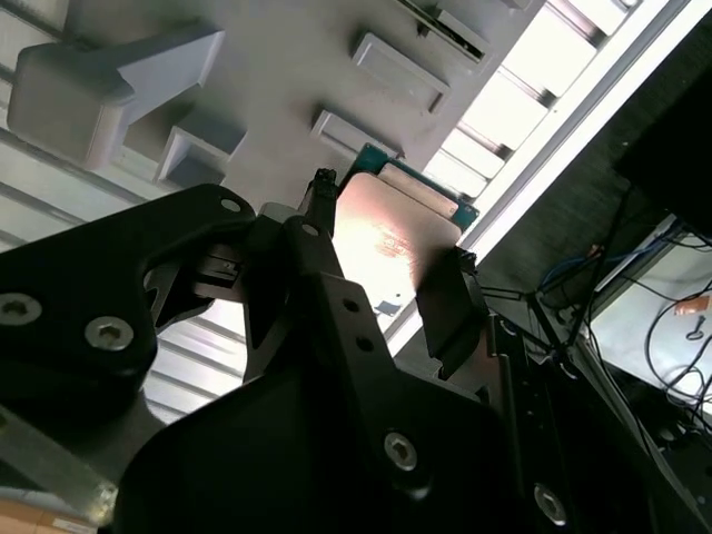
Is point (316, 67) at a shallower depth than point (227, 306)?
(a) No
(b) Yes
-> b
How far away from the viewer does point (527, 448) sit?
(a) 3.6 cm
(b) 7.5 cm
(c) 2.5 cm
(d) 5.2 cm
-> b
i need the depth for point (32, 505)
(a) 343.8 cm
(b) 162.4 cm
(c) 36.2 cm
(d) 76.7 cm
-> d
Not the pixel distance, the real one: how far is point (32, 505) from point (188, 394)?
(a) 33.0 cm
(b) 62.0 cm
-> b
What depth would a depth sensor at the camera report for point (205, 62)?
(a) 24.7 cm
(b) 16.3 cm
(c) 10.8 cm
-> a
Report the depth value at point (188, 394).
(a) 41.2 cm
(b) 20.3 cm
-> a
